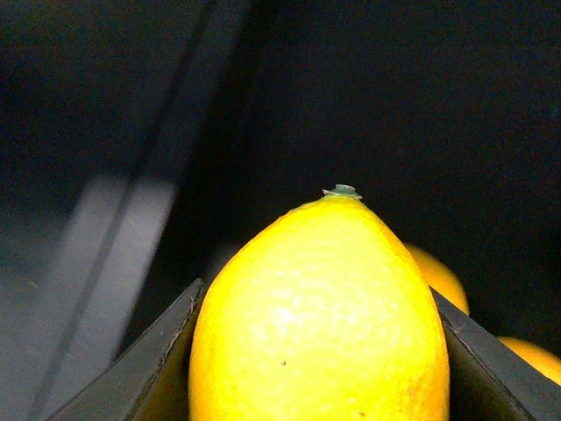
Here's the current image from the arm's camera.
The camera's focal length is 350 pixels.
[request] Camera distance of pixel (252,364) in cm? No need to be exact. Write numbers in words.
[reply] Six centimetres.
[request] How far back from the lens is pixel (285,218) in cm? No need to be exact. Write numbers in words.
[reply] Eight centimetres.
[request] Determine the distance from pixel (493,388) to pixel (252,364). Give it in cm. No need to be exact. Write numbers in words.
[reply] Five centimetres.
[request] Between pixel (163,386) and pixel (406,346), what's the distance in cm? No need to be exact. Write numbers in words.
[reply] Five centimetres.
